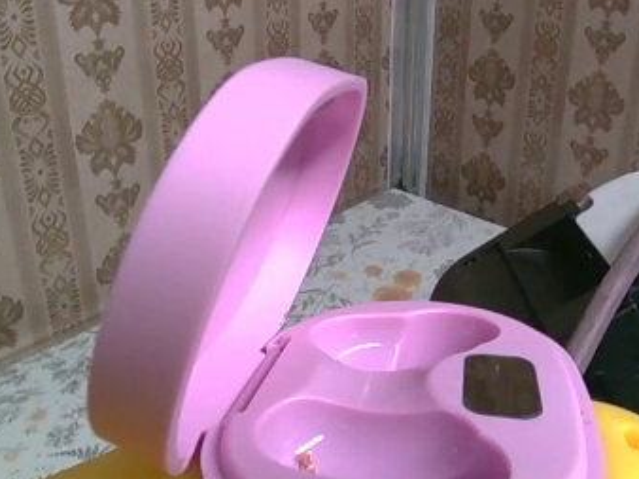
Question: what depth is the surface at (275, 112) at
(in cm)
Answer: 6.1 cm.

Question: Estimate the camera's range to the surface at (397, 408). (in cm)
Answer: 7.8 cm.

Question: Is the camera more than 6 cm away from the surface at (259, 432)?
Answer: Yes.

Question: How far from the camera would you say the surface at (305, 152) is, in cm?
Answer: 9.6 cm.

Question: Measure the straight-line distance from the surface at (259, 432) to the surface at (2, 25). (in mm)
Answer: 614 mm.

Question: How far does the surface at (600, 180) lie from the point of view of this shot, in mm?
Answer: 836 mm.

